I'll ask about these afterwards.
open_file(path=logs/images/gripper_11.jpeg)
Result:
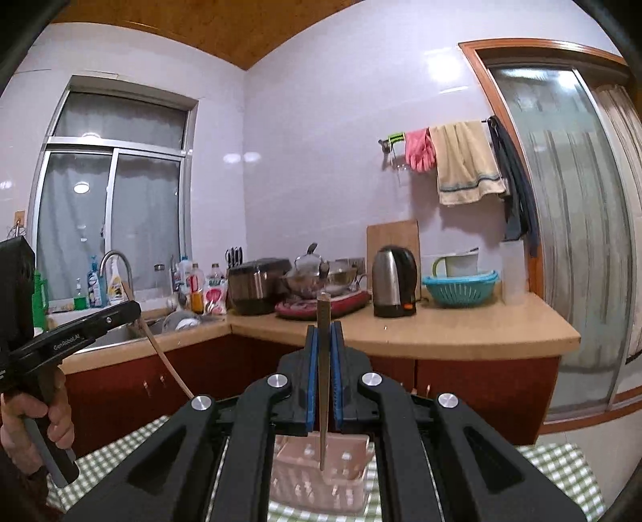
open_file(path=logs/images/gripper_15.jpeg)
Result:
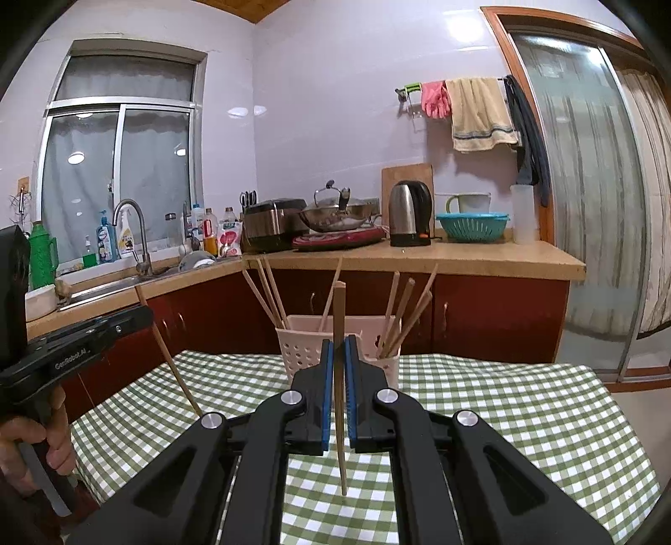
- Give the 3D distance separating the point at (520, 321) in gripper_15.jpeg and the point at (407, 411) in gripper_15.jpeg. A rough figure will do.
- Around 0.6 metres.
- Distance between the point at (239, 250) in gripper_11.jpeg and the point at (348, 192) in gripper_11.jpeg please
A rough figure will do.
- Around 0.7 metres.
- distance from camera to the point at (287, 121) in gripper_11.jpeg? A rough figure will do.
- Around 1.4 metres.
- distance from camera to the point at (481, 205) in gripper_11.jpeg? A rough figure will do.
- Around 0.9 metres.
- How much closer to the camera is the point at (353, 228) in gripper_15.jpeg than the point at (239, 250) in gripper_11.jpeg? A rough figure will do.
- 0.3 metres.
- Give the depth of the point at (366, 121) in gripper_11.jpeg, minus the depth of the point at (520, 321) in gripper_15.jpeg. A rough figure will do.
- 0.6 metres.
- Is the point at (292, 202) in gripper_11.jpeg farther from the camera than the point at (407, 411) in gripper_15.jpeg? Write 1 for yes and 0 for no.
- 1
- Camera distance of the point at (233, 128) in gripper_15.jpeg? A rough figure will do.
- Around 1.5 metres.
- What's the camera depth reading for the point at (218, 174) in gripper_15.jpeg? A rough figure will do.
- Around 1.4 metres.
